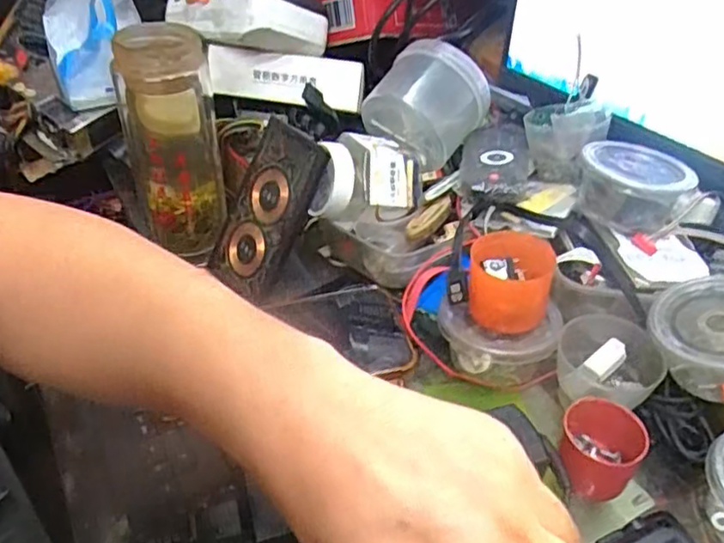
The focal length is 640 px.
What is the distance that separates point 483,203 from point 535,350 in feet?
0.411

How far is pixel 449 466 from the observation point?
0.232 meters

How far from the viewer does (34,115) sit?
610 millimetres

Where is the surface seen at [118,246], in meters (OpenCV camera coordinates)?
(-0.130, -0.013, 0.339)

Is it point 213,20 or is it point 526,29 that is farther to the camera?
point 526,29

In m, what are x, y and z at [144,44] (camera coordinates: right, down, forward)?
(-0.144, -0.151, 0.422)

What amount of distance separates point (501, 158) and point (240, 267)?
0.217 m

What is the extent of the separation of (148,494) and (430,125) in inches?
14.25

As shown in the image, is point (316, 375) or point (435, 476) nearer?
point (435, 476)

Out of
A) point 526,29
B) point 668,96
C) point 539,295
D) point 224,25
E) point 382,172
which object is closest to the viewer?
point 539,295

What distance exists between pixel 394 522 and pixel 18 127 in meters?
0.567

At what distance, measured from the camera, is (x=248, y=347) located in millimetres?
270

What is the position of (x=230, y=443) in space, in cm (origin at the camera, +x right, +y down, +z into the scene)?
(-5.3, 6.9, 25.6)

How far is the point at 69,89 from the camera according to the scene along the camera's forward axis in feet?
1.980

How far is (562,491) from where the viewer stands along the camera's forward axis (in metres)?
0.360

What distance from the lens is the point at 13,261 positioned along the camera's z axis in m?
0.319

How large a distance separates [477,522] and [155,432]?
1.211 feet

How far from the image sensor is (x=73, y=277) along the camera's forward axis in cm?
30.9

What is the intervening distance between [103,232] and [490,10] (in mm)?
393

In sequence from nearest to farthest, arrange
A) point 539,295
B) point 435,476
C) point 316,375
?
point 435,476, point 316,375, point 539,295

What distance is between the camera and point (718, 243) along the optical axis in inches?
18.00

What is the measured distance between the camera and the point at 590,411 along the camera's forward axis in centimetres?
38.3

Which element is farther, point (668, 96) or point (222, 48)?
point (668, 96)
